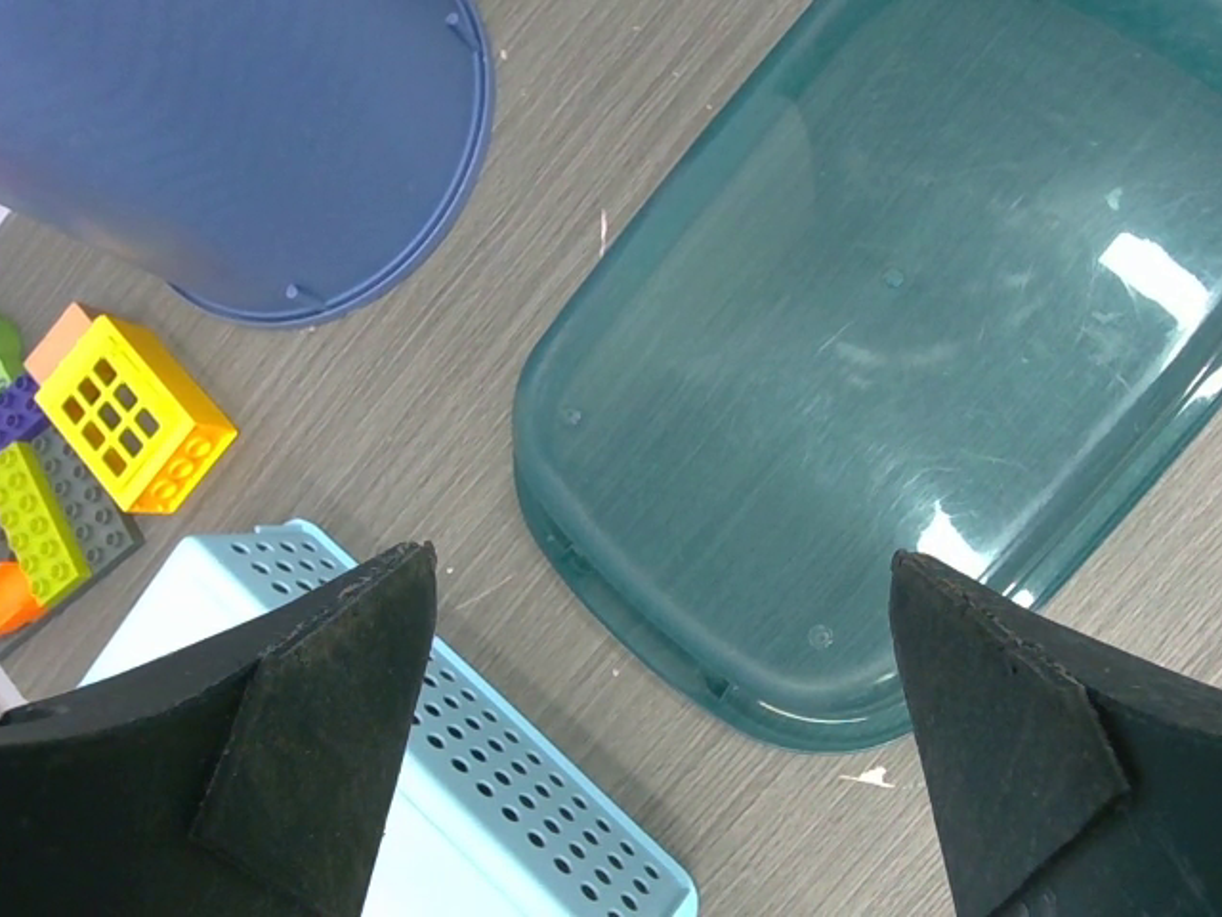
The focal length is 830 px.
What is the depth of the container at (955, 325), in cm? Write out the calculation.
Real size ≈ 25.7 cm
Edges: (712, 120), (1145, 494)
Apparent size = √((1145 - 712)² + (494 - 120)²) = 572 px
Distance = focal length · real size / apparent size = 830 · 25.7 / 572 = 37.3 cm
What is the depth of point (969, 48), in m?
0.386
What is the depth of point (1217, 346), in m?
0.338
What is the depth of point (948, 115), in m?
0.381
